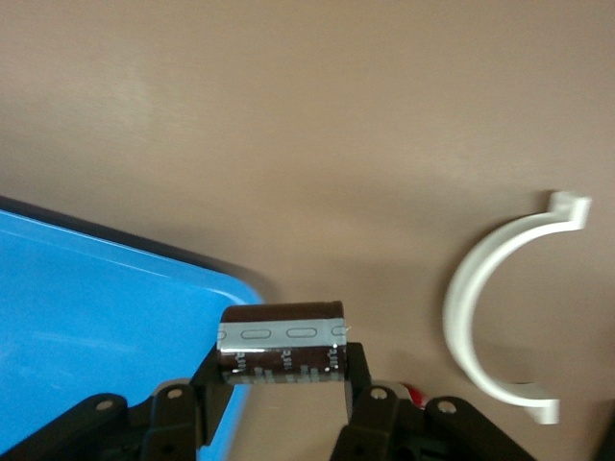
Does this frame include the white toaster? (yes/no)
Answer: No.
